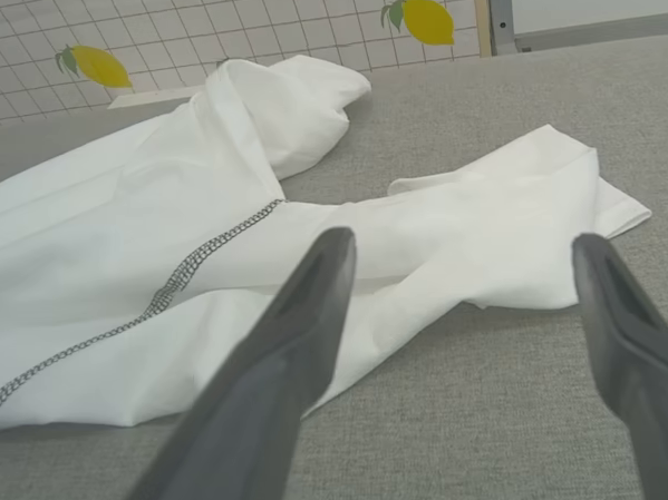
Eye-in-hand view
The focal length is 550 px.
| farther one between the spot at 17,453 and the spot at 362,148 | The spot at 362,148. |
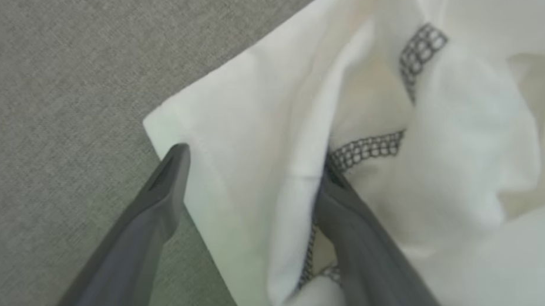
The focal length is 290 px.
| farther one between the spot at 201,224 and the spot at 353,237 | The spot at 201,224. |
